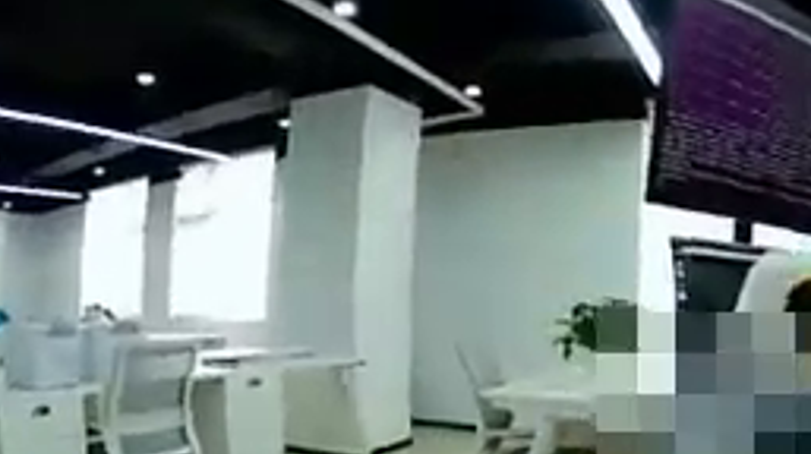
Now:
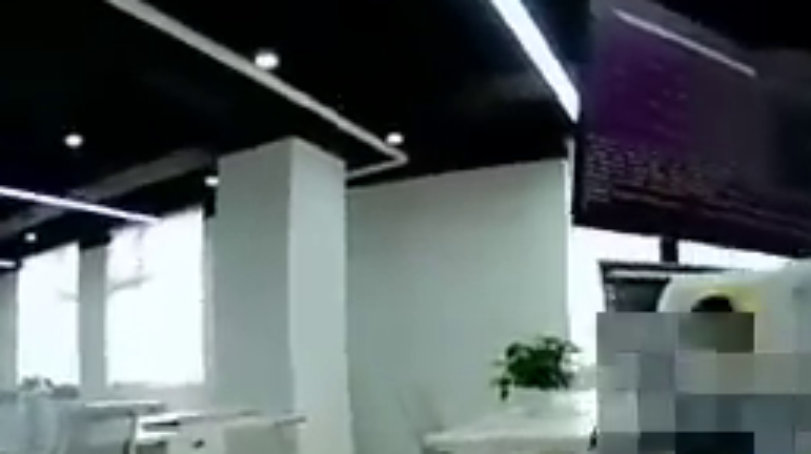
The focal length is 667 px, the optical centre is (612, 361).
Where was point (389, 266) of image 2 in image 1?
[458, 217]
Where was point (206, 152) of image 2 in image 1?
[280, 95]
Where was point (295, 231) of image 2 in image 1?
[365, 177]
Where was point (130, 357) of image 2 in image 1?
[193, 292]
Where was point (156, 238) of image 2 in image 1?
[226, 176]
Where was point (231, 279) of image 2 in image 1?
[299, 221]
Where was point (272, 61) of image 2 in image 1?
[351, 10]
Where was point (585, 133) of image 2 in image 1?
[666, 105]
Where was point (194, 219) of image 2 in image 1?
[265, 159]
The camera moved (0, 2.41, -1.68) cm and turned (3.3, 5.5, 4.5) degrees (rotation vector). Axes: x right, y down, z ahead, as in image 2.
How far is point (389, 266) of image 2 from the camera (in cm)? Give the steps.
In image 1: (458, 217)
Lens distortion: too large to triangulate
Depth: about 515.5 cm
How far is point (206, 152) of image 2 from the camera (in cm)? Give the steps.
In image 1: (280, 95)
Lens distortion: too large to triangulate
Depth: about 437.7 cm
